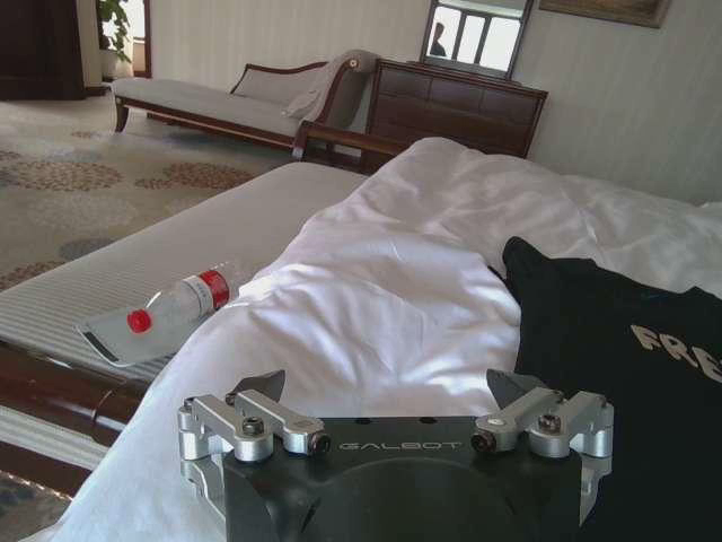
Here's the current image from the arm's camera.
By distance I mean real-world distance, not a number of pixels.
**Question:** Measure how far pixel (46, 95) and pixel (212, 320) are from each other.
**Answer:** 4688 mm.

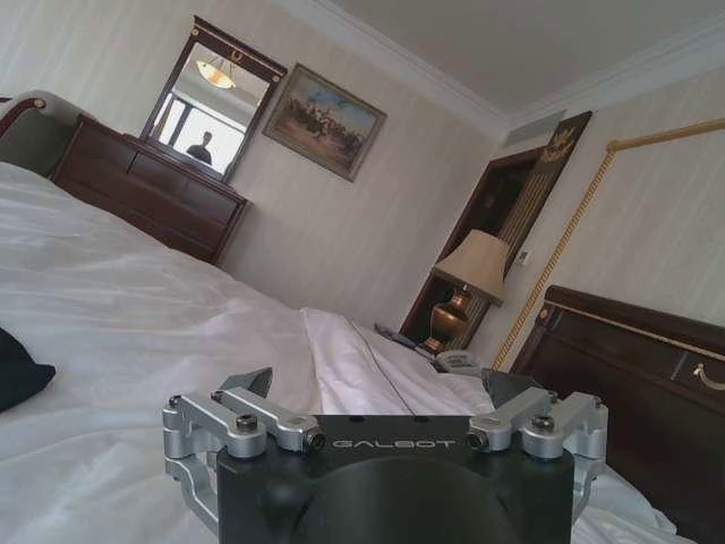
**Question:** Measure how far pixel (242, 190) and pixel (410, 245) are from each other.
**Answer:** 1425 mm.

